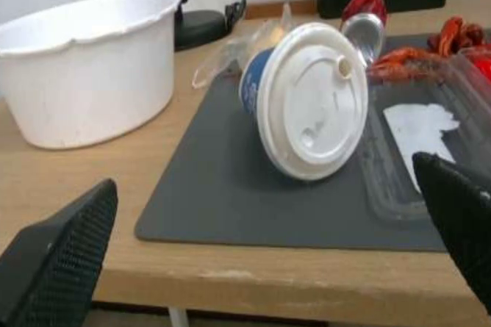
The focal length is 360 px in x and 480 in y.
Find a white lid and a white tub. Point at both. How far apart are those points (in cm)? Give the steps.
White lid: at (312, 94), depth ≈ 26.0 cm
White tub: at (82, 70), depth ≈ 35.2 cm
Gap in the image plane ≈ 20.7 cm
Depth gap = 35.2 - 26.0 = 9.2 cm
Straight-line distance = √(gap in the image plane² + depth gap²) = √(20.7² + 9.2²) = 22.7 cm
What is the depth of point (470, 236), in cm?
8.8
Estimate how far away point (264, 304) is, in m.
0.223
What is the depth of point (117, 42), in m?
0.355
